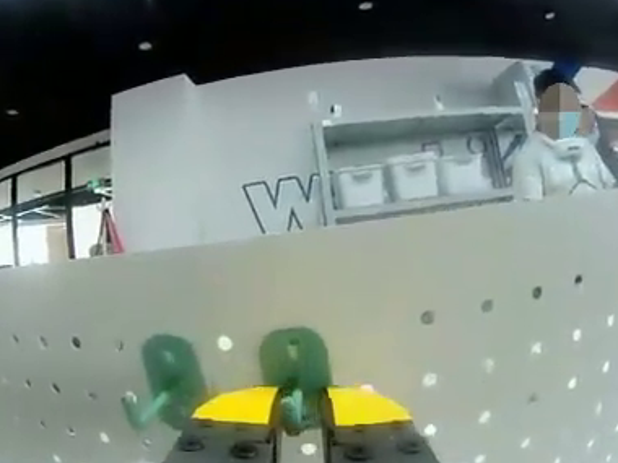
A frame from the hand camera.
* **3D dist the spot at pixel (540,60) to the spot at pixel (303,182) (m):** 2.75
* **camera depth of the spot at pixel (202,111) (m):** 2.68
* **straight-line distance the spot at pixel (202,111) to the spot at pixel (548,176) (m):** 2.55
